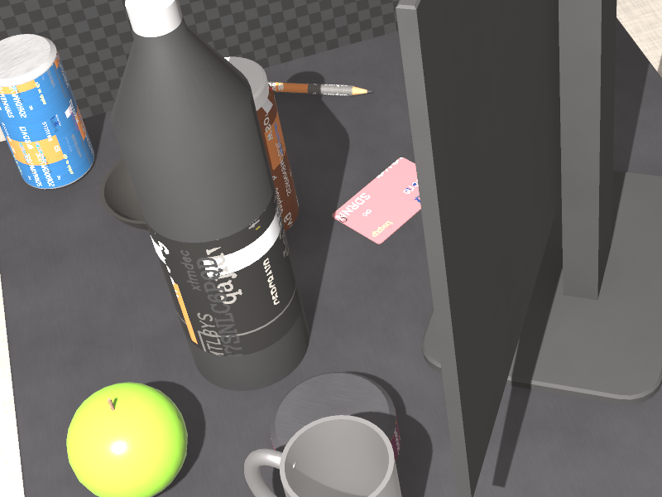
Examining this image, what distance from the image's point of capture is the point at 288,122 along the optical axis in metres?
1.13

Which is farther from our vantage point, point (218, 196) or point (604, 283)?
point (604, 283)

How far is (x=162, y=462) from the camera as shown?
2.741 feet

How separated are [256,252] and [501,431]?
0.677 ft

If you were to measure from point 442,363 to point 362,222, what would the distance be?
0.41 m

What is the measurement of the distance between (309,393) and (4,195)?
1.275 feet

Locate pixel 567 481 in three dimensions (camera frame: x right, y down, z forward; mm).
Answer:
(154, 152, 837)

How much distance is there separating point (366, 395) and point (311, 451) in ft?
0.31

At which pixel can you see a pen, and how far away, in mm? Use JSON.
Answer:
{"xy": [317, 89], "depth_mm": 1140}

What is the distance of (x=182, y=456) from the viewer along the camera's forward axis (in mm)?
853

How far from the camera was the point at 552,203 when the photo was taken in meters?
0.84

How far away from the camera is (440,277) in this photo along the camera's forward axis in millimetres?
581

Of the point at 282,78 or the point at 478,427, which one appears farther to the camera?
the point at 282,78

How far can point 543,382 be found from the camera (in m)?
0.88

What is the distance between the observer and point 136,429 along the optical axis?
2.718ft

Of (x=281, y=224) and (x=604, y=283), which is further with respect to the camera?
(x=604, y=283)

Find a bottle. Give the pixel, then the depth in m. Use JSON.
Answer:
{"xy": [208, 201], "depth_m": 0.792}

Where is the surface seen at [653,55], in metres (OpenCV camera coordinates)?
(0.569, -0.340, 2.270)

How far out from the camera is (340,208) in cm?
104.2
